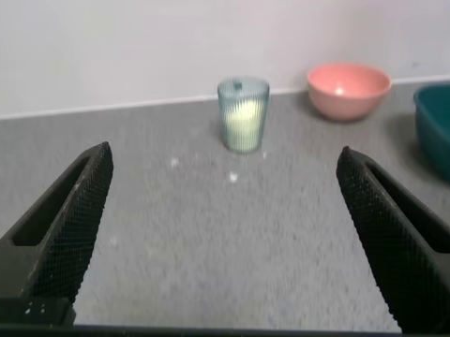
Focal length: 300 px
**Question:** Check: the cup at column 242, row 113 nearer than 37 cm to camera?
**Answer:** no

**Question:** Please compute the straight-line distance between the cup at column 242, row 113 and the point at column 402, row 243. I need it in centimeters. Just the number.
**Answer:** 41.6

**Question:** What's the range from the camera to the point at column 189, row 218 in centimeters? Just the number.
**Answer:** 43.1

